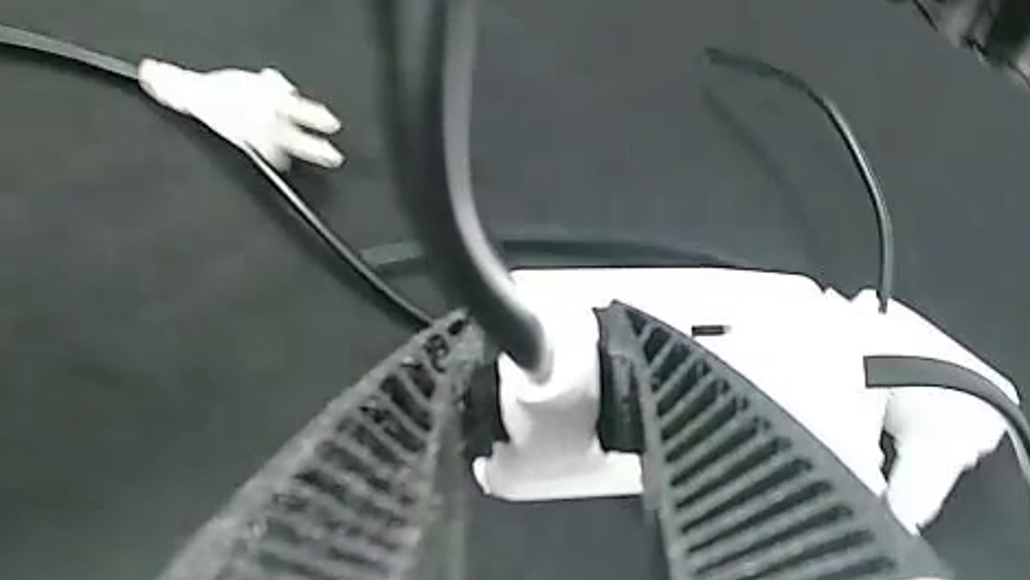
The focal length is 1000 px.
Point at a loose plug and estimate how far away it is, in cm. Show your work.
Position in the image: (233, 106)
Edge pixels: (185, 68), (344, 158)
Apparent span = sqrt((344 - 185)**2 + (158 - 68)**2) = 183 px
True span ~ 5.0 cm
Depth = focal length * true span / apparent span = 1000 * 5.0 / 183 = 27.3 cm
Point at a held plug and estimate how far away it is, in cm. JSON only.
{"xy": [541, 425], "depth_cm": 12.3}
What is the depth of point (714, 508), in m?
0.092
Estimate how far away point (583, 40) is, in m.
0.336
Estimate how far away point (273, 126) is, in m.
0.264
